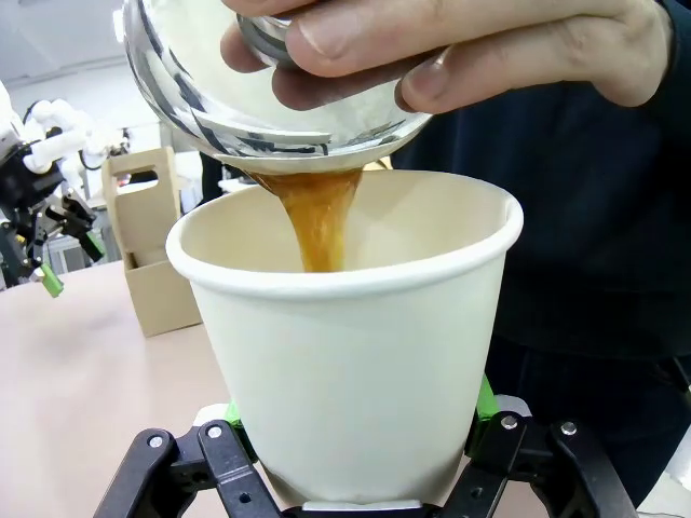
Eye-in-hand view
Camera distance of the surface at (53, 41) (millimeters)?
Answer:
3012 millimeters
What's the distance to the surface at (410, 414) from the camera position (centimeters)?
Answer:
7.5 centimeters
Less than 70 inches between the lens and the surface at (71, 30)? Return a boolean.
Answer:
false
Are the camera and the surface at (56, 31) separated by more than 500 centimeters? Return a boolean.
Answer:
false
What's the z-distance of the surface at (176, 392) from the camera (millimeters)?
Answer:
344 millimeters
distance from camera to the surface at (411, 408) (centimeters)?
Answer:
7.4 centimeters
